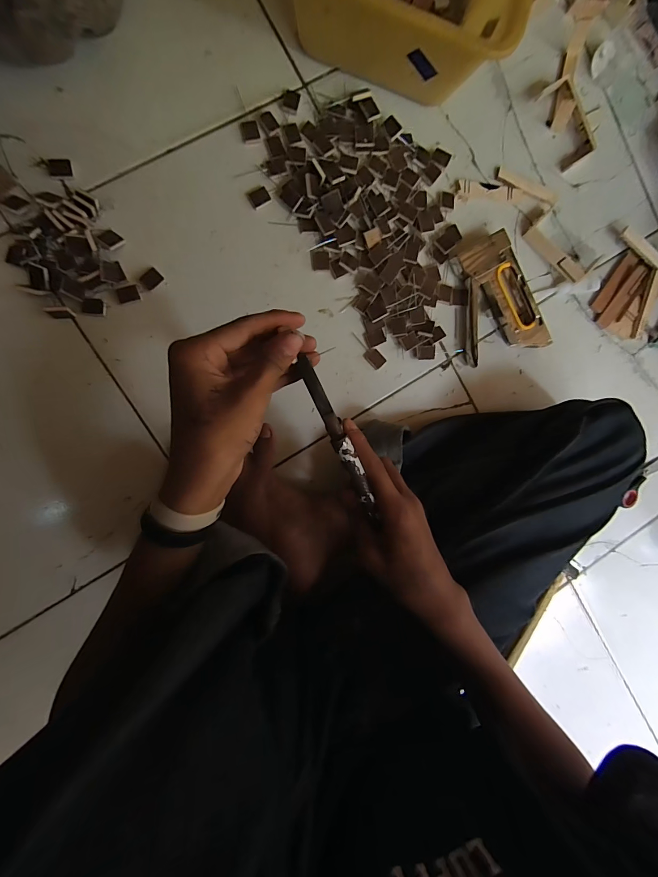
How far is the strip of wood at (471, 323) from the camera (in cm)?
49.3
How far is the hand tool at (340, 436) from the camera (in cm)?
30.3
